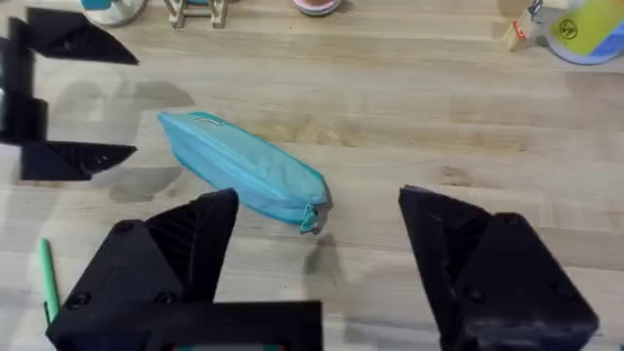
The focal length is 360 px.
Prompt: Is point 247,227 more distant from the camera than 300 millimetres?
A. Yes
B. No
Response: A

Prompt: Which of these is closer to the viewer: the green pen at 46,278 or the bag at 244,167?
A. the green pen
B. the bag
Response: B

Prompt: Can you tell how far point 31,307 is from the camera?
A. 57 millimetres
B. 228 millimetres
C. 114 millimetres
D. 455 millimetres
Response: D

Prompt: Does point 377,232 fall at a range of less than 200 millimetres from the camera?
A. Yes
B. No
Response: B

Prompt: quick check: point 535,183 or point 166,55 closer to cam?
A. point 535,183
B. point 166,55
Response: A

